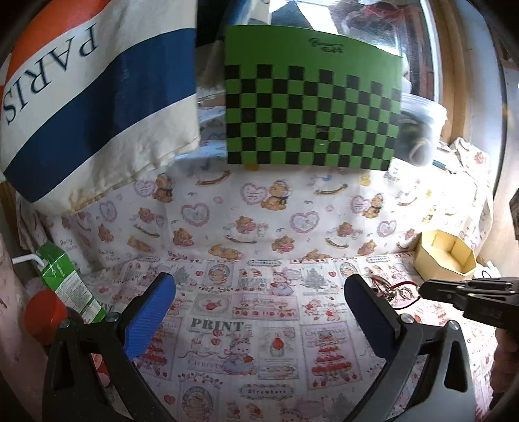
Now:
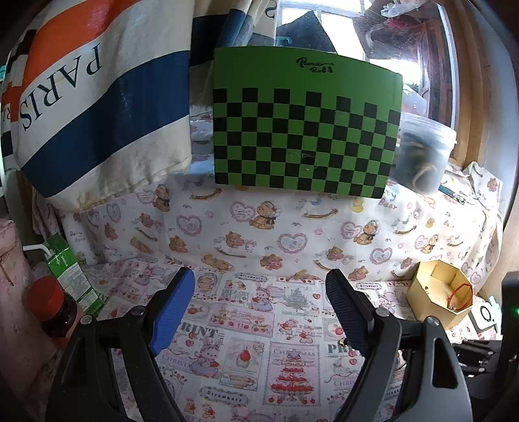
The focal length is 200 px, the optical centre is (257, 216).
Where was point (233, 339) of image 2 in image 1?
[262, 329]
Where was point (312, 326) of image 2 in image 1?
[335, 303]
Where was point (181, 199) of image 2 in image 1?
[186, 187]
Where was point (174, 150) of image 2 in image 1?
[183, 130]
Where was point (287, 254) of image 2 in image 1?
[299, 235]
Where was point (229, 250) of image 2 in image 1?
[239, 236]
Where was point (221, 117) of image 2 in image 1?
[234, 93]
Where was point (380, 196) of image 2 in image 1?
[387, 169]
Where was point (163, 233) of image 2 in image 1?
[165, 227]
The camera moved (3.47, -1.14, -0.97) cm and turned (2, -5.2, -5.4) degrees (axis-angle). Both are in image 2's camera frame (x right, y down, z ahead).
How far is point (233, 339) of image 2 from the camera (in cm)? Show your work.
Same point in image 1: (262, 329)
Lens distortion: too large to triangulate
Estimated depth ≈ 18.1 cm
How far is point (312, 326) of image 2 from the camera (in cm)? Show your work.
Same point in image 1: (335, 303)
Lens distortion: too large to triangulate
Estimated depth ≈ 20.1 cm
